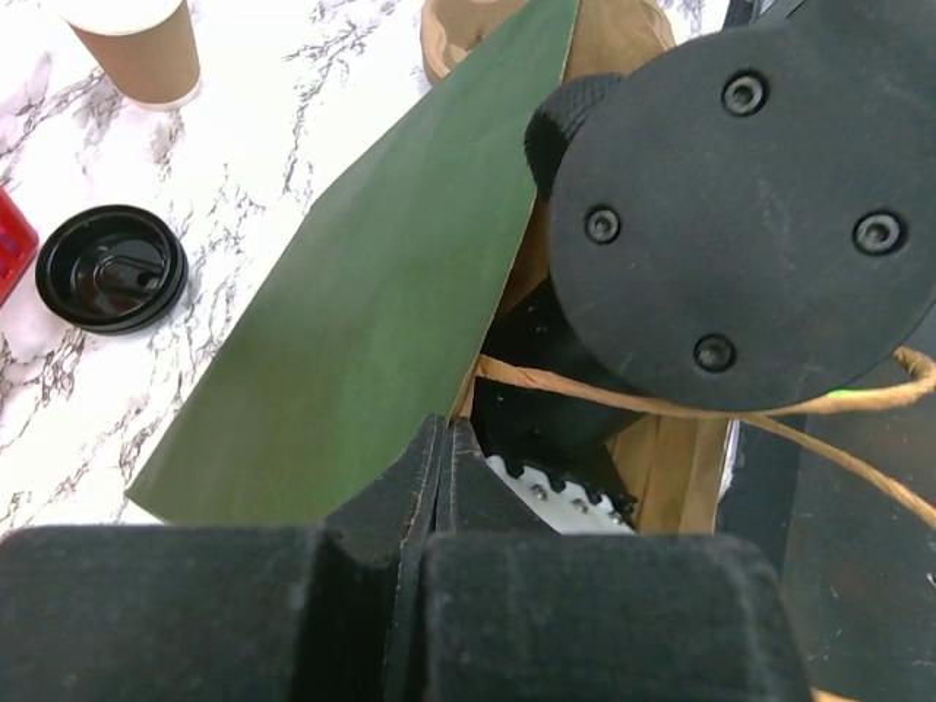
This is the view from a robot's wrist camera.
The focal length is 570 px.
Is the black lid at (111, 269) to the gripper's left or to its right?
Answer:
Left.
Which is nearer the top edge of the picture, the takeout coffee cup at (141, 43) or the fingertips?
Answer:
The takeout coffee cup at (141, 43).
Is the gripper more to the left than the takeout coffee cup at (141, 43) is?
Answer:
No.
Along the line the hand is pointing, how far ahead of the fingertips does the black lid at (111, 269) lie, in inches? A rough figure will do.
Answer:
~9in.
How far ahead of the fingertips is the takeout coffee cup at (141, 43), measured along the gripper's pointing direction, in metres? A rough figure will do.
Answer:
~0.32m.
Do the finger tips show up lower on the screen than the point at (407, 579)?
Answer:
No.
